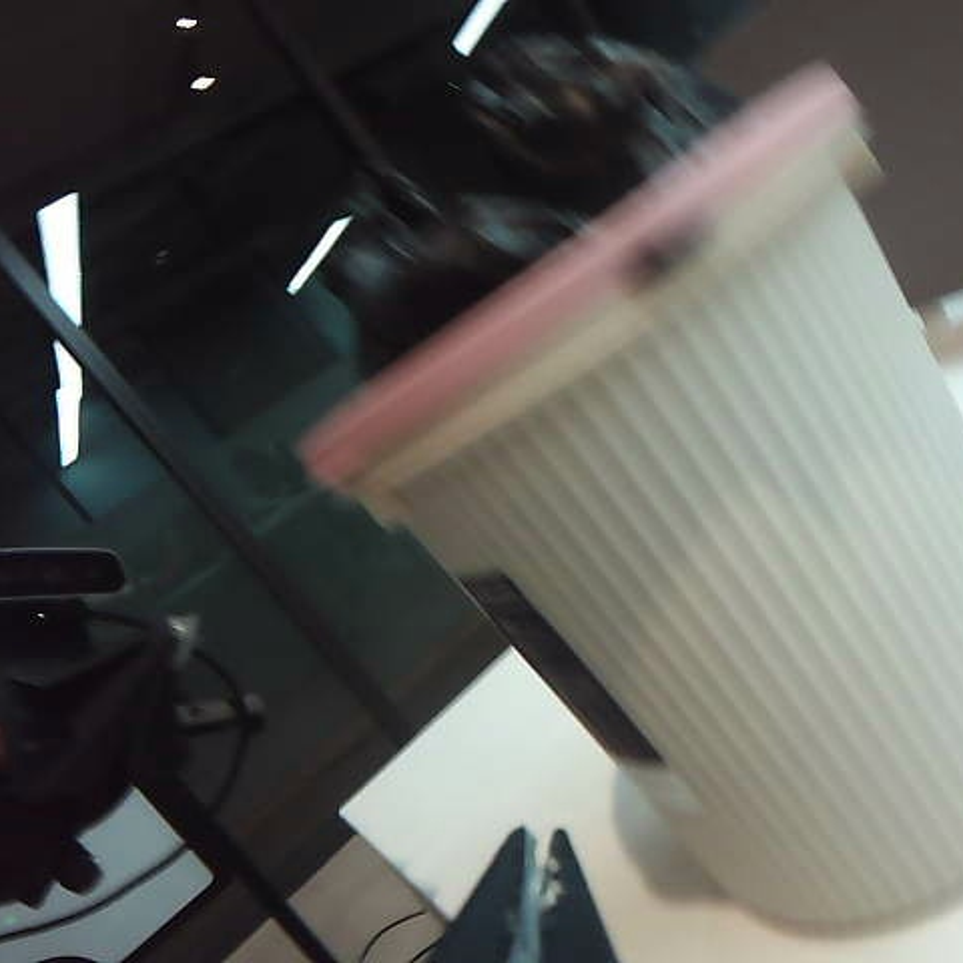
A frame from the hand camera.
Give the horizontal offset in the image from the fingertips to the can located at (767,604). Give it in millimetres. 56 millimetres right
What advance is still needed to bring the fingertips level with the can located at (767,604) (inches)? 7.0 inches
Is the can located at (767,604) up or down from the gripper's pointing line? Down
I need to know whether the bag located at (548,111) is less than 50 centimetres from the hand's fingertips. Yes
